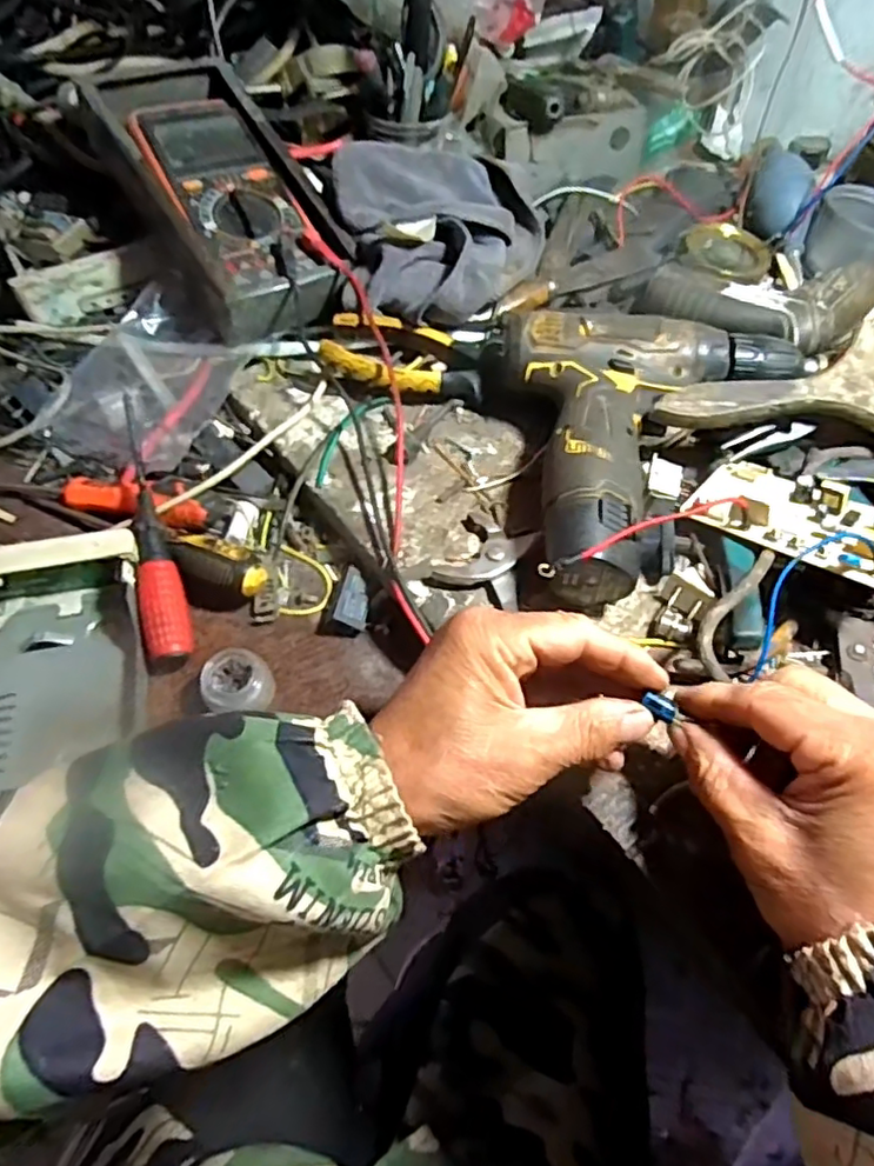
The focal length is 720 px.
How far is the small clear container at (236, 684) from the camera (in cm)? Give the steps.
Edge pixels: (197, 681), (275, 681)
Actual span ≈ 4.0 cm
Span in pixels = 275 - 197 = 78 px
Distance = focal length · actual span / span in pixels = 720 · 4.0 / 78 = 36.9 cm
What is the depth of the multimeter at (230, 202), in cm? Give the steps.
Edge pixels: (155, 70), (298, 332)
Actual span ≈ 21.2 cm
Span in pixels = √((298 - 155)² + (332 - 70)²) = 298 px
Distance = focal length · actual span / span in pixels = 720 · 21.2 / 298 = 51.2 cm
